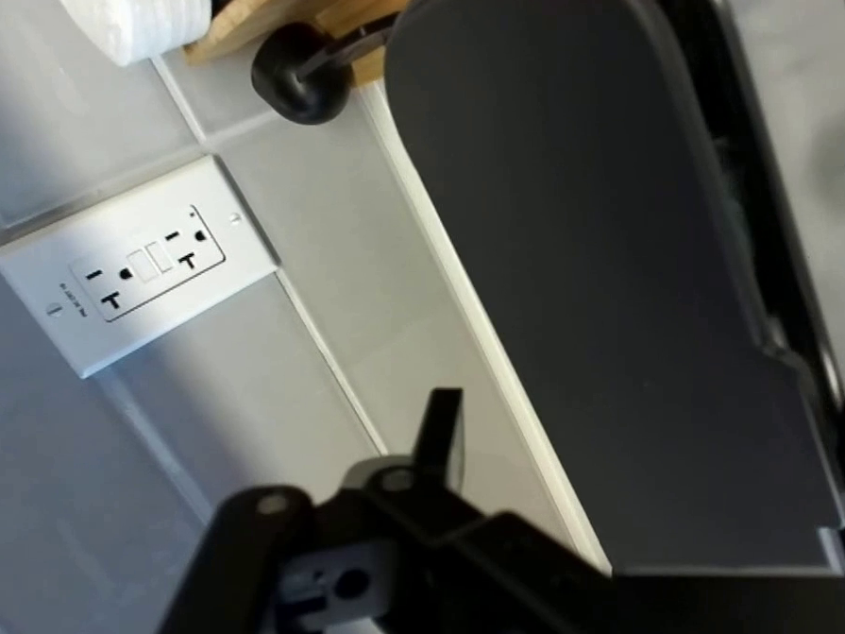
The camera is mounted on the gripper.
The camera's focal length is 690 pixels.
- At what distance from the camera does the wall outlet at (131, 265) appear, in cm? Digits only.
= 34.8
- In the real world, how wide is the wall outlet at (131, 265), in cm? Digits only.
= 6.8
